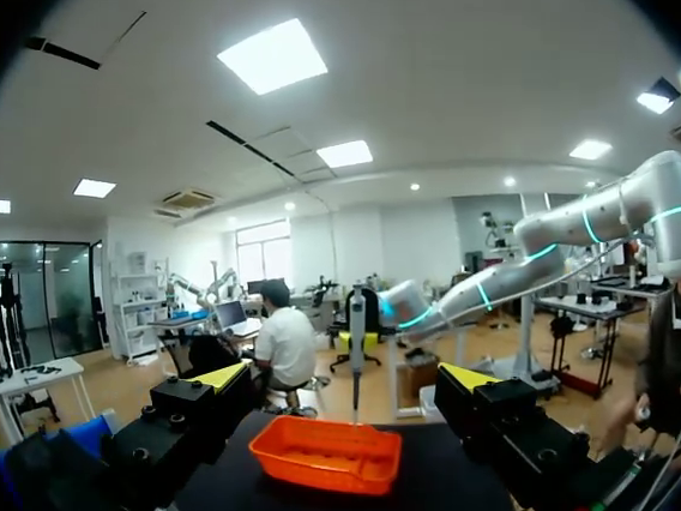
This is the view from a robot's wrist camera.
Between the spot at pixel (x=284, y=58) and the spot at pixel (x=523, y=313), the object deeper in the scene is the spot at pixel (x=523, y=313).
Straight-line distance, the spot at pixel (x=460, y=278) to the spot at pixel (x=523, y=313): 2.59 metres.
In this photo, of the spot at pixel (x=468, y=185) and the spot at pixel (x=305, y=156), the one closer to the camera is the spot at pixel (x=305, y=156).
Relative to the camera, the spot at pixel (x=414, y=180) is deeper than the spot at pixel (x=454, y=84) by 2.31 metres.
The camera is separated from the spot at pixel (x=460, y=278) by 4.35 metres.
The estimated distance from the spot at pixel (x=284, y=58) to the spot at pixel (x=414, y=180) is 3.11 metres.
